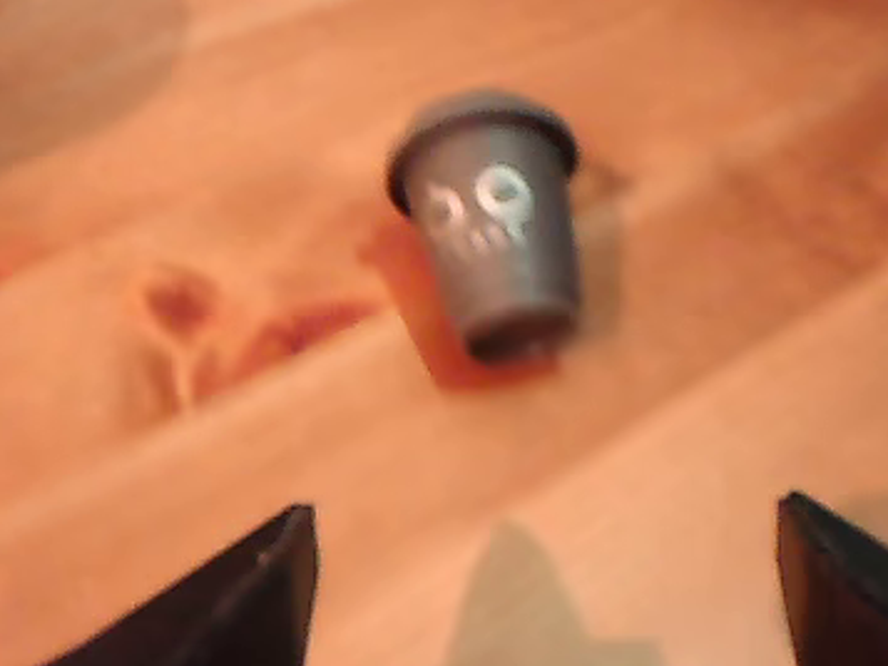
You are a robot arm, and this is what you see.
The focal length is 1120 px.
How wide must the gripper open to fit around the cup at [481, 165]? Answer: 2.7 cm.
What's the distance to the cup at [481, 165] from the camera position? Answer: 19.3 cm.
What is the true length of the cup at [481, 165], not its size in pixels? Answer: 4.8 cm.
